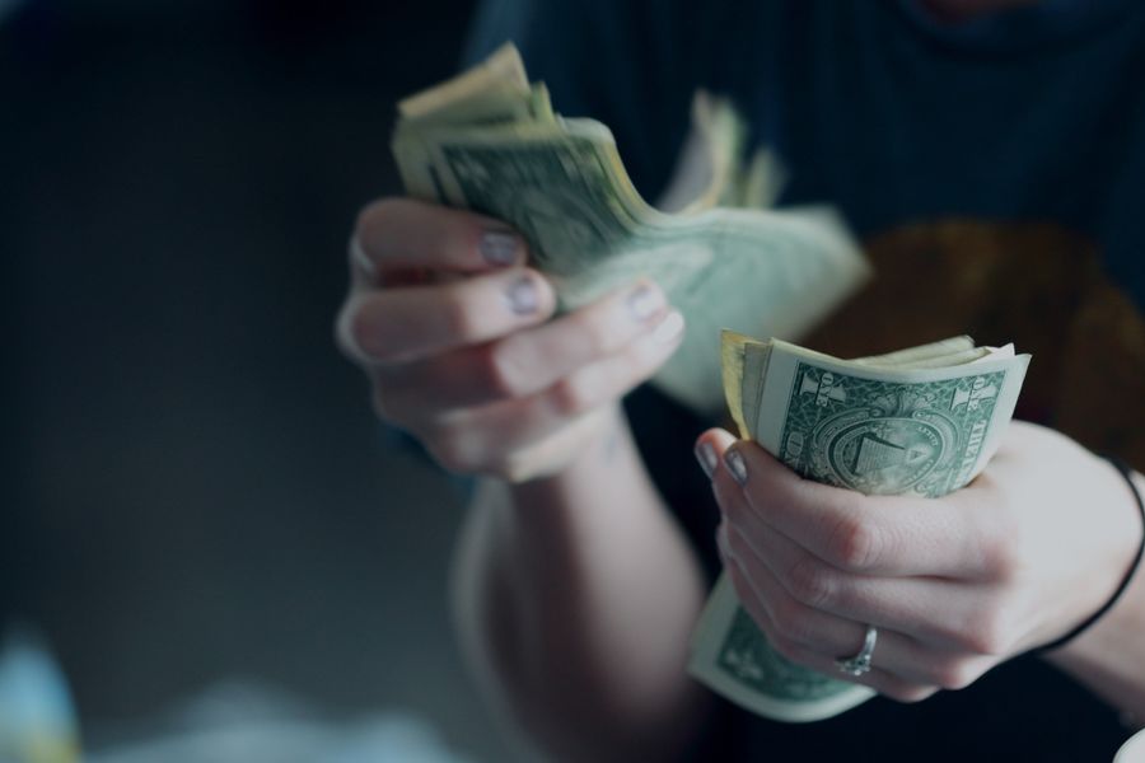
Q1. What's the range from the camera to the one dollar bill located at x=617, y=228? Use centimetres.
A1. 47.3

